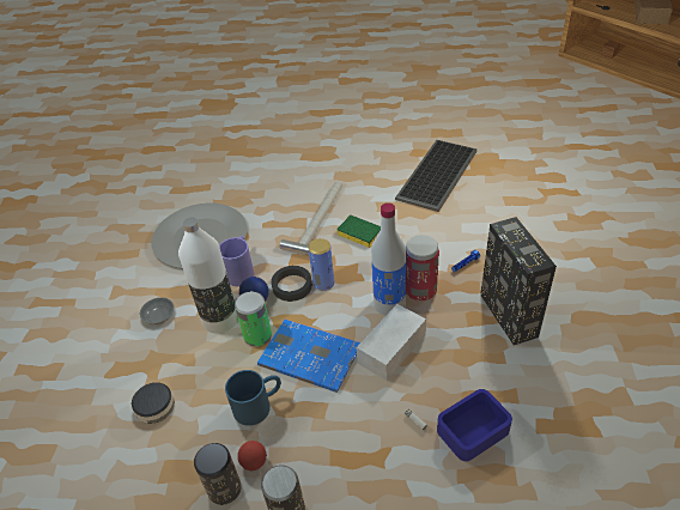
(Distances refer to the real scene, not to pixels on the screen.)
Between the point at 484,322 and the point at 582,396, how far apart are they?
0.265 m

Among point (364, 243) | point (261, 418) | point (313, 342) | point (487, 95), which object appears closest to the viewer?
point (261, 418)

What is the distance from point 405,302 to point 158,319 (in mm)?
595

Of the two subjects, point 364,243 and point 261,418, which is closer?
point 261,418

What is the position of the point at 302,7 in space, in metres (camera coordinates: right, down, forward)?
(-0.161, -1.056, 2.755)

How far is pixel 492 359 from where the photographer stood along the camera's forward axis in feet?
4.588

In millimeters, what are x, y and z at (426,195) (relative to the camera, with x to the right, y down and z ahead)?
(240, -164, 1783)

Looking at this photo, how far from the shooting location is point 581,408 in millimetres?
1299

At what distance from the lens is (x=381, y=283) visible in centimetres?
143.4

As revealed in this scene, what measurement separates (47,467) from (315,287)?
2.306 ft

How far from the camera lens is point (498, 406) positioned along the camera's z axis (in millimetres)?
1264

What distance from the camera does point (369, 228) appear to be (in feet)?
5.556

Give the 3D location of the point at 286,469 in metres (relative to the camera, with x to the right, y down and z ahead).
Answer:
(-0.093, 0.376, 1.114)

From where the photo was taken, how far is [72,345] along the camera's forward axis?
59.25 inches

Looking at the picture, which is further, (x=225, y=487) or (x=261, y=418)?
(x=261, y=418)

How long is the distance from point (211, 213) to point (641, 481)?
48.44 inches

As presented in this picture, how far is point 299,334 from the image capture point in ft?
4.819

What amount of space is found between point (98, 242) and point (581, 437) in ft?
4.288

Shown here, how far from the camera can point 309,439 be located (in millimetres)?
1288

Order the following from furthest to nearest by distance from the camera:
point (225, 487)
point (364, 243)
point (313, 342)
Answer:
point (364, 243) → point (313, 342) → point (225, 487)

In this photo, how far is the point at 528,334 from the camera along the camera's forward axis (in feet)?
4.626

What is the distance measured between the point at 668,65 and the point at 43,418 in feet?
7.098

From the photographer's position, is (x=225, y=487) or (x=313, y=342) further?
(x=313, y=342)
